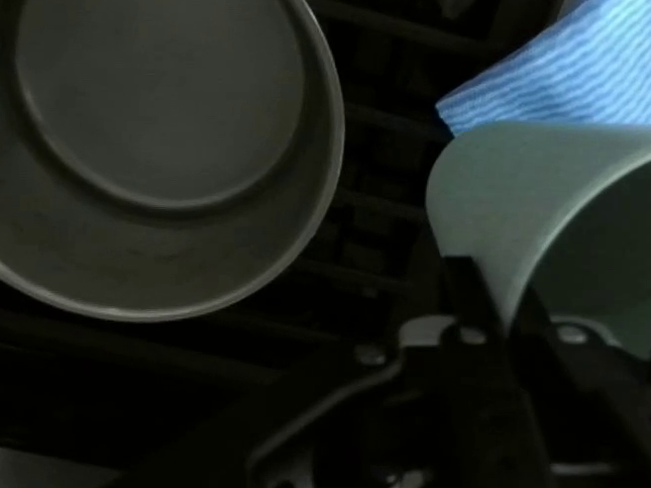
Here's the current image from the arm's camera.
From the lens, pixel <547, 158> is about 168 mm away.
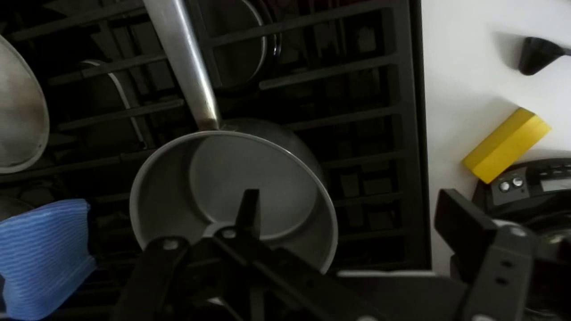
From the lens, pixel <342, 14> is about 308 mm away.
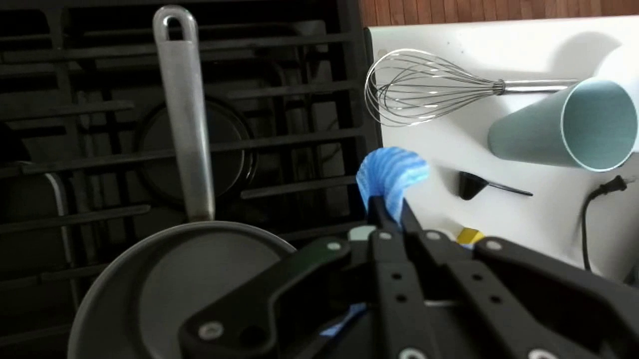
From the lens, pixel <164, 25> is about 255 mm away.
